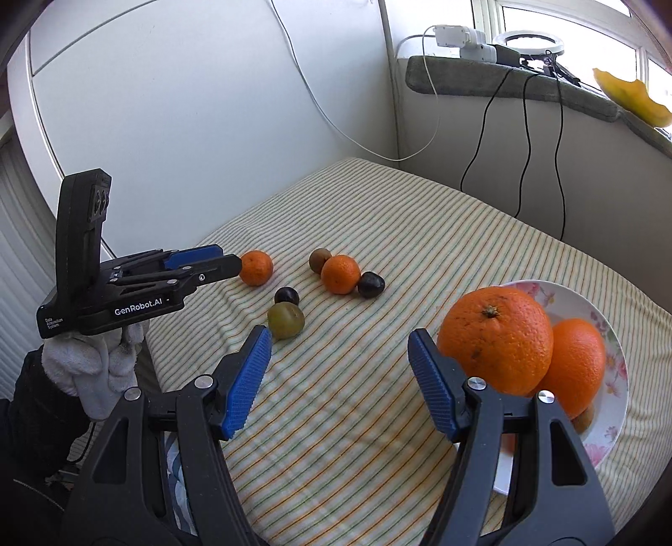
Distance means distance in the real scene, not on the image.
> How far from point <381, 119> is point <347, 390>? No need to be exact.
I'd say 53 cm.
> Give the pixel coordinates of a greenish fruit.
<286, 320>
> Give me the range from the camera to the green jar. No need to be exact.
I can't answer that: there isn't a green jar in the photo.
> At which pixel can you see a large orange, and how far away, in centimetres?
<498, 340>, 10 cm
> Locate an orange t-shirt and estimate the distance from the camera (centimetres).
I'd need a view that shows the orange t-shirt, and this one doesn't.
